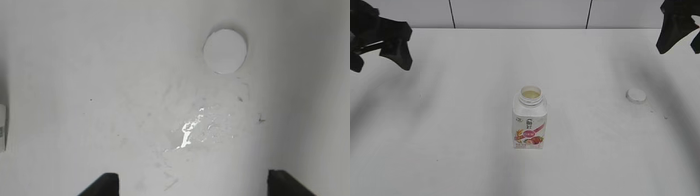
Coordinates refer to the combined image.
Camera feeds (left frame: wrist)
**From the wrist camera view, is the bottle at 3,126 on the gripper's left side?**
Yep.

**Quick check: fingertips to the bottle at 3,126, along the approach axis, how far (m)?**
0.199m.

